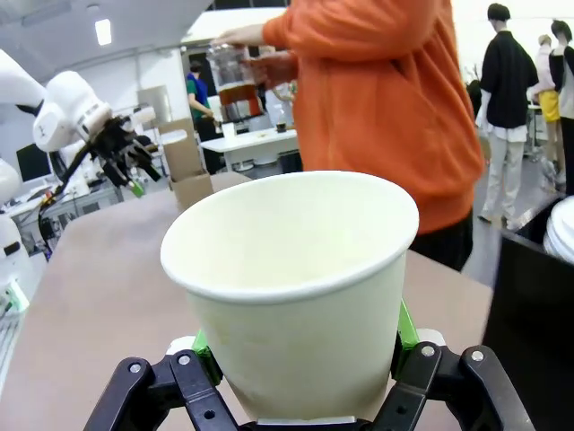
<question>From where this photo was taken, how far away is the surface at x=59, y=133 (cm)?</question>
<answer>56 centimetres</answer>
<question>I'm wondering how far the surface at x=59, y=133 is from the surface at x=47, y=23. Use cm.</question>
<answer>350 centimetres</answer>
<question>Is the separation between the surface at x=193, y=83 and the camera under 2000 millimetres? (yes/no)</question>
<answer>no</answer>
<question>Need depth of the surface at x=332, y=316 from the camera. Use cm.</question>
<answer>7 centimetres</answer>
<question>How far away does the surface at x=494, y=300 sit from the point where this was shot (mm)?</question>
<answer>186 millimetres</answer>
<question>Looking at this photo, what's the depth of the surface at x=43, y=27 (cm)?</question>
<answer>244 centimetres</answer>
